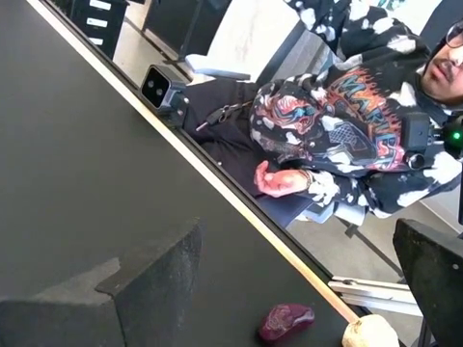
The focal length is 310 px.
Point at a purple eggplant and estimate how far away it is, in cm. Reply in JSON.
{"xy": [289, 318], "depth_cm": 25.2}
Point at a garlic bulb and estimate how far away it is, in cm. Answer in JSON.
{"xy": [368, 333], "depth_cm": 25.9}
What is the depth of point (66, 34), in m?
0.43
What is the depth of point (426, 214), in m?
3.20
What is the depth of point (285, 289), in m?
0.30
